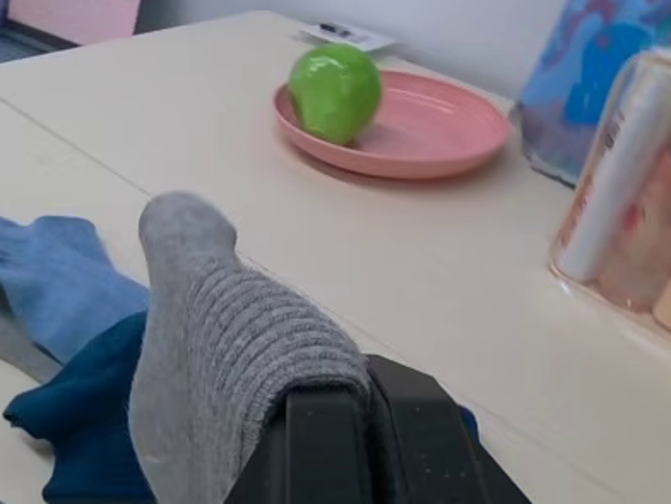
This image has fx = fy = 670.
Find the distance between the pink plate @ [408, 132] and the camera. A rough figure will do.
59 cm.
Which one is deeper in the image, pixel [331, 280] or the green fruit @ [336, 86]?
The green fruit @ [336, 86].
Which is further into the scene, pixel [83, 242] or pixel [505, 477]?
Pixel [83, 242].
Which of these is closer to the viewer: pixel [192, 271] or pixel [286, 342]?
Pixel [286, 342].
